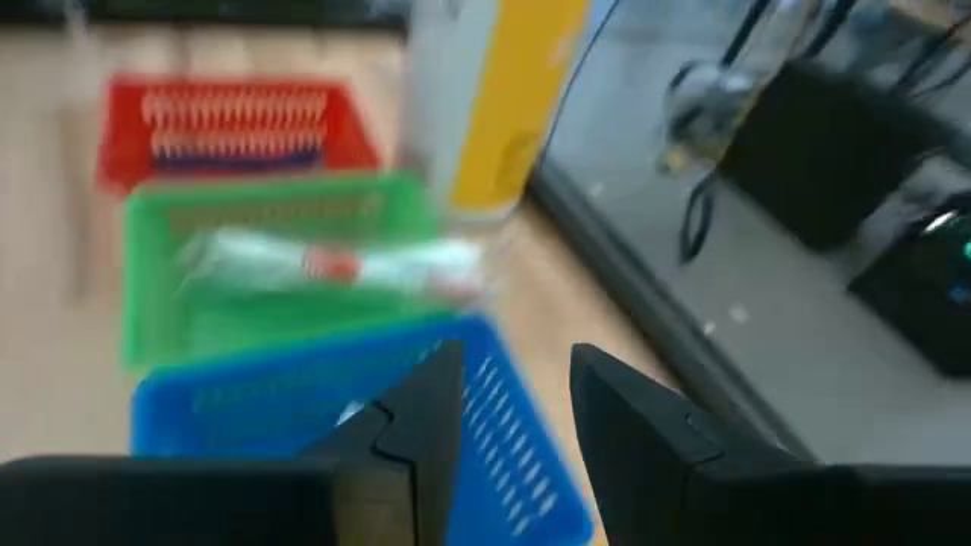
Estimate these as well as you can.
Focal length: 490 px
Q: In the wrist view, how should the gripper be shifted to sit in line with the blue bin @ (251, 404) (inches)? Number only. Positive means right and down.
A: (-4.4, +2.9)
Q: How far does the hand have to reach forward to get level with the blue bin (inches)? Number only.
A: 3.4
